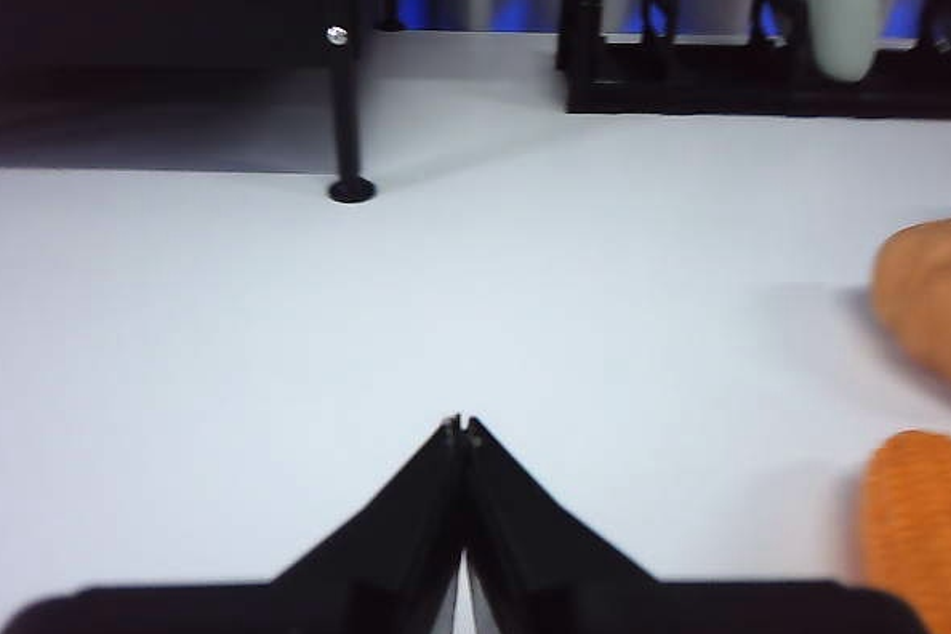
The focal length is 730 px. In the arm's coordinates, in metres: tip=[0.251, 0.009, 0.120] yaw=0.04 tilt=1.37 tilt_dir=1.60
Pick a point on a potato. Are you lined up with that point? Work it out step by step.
Potato: at (922, 295)
Spot straight below the gripper: below the image
Offset right in the image ≈ 0.183 m
Offset up in the image ≈ 0.144 m
Image right, in the arm's axes = (cos(yaw), sin(yaw)) = (cos(0.04), sin(0.04)) = (0.999, 0.040)
Image up, in the arm's axes = (-sin(yaw), cos(yaw)) = (-0.040, 0.999)
Move = offset right × image right + offset up × image up = 0.183 × (0.999, 0.040) + 0.144 × (-0.040, 0.999) = (0.177, 0.151) m
Target = tip + move = (0.251, 0.009) + (0.177, 0.151) = (0.428, 0.160) m
Distance to move = √(0.177² + 0.151²) = 0.233 m
Lined up (within 0.02 m)? 0.233 ≥ 0.02, so no
